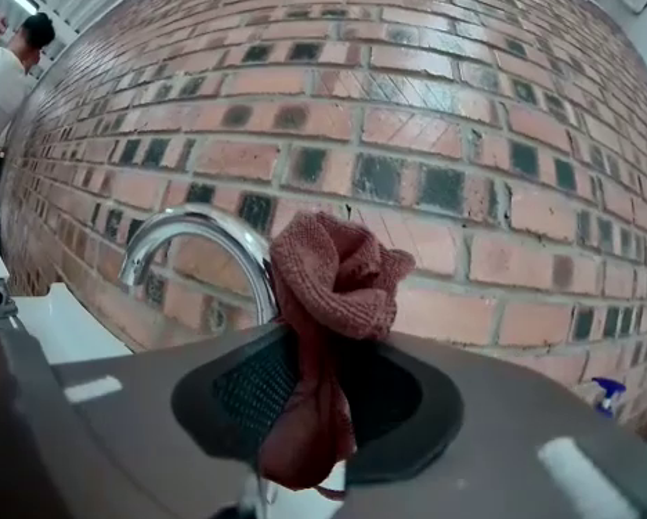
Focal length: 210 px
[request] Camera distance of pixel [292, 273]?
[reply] around 0.084 metres
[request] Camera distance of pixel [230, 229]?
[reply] around 0.123 metres
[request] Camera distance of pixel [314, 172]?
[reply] around 0.204 metres
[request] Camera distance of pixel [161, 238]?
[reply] around 0.130 metres
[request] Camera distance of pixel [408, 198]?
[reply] around 0.191 metres
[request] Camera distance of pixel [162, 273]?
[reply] around 0.230 metres
